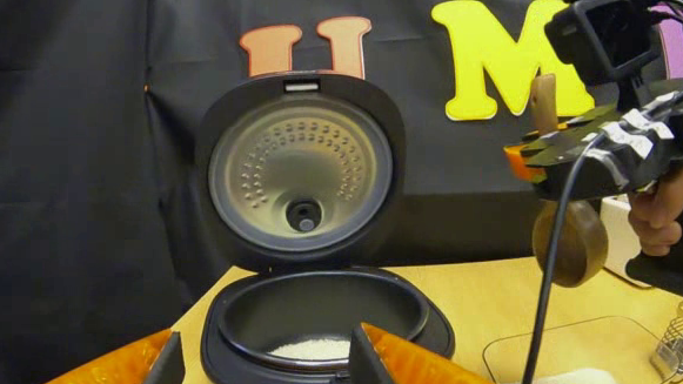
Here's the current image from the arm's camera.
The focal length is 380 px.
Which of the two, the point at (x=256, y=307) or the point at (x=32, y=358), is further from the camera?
The point at (x=32, y=358)

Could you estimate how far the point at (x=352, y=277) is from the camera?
40.0 cm

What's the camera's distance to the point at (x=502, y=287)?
63.4 cm

